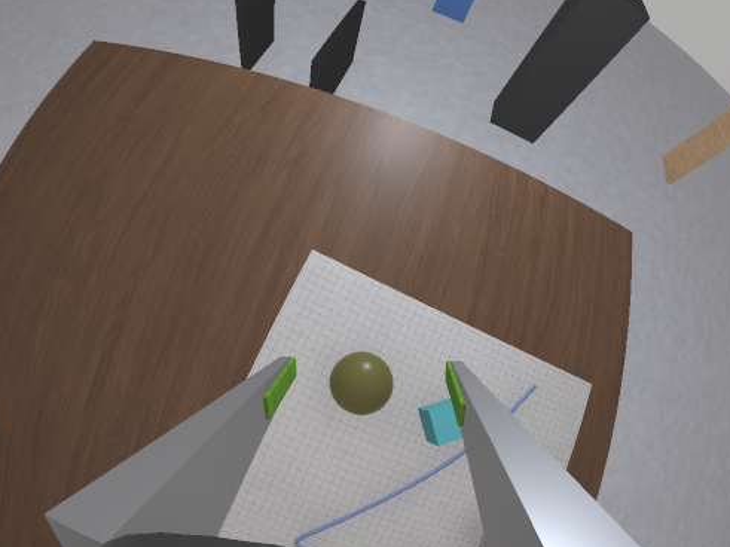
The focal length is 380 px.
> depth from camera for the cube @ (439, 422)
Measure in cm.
37.4 centimetres
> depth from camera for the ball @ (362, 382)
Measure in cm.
35.0 centimetres
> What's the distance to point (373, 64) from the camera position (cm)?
166.7 centimetres
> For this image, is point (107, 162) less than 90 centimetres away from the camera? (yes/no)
yes
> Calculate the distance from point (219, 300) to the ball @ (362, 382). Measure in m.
0.191 metres
